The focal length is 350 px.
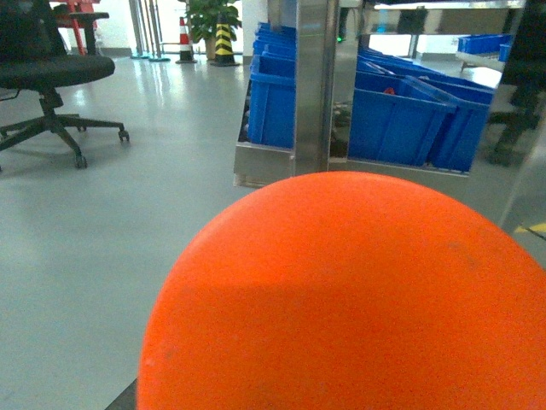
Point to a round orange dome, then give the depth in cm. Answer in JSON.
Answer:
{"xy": [350, 299], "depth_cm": 6.3}

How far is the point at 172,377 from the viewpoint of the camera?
63 mm

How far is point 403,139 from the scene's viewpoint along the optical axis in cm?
83.7

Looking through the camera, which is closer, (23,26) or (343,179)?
(343,179)

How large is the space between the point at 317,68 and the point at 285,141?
205mm

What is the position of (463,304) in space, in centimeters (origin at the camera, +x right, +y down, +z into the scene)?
(3.4, 1.7, 6.4)

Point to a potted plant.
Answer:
(209, 13)

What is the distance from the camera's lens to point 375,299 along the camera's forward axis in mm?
63

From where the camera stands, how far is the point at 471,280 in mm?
66

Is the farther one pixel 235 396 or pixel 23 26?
pixel 23 26

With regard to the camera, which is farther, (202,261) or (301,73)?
(301,73)

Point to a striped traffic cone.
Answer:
[185, 38]

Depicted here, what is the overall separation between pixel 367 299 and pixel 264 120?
77.6 centimetres

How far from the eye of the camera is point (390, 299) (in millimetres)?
63

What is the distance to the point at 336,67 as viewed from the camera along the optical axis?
610 millimetres

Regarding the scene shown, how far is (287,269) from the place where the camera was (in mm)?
67

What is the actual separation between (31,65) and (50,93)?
0.443 ft

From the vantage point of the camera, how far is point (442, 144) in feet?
2.813

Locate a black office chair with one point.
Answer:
[51, 77]

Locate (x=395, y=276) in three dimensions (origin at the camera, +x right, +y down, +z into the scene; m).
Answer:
(0.022, 0.012, 0.065)

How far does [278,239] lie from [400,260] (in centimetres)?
2.5
